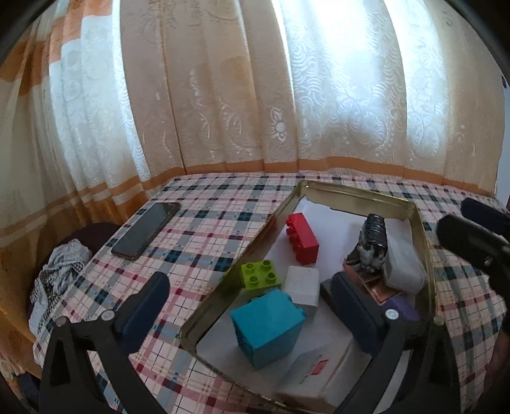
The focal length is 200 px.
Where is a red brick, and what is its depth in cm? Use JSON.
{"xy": [301, 237], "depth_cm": 21.6}
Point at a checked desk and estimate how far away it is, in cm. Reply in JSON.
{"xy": [204, 229], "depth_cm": 31.2}
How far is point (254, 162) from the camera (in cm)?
47.1
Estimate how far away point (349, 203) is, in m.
0.284
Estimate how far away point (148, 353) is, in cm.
14.5
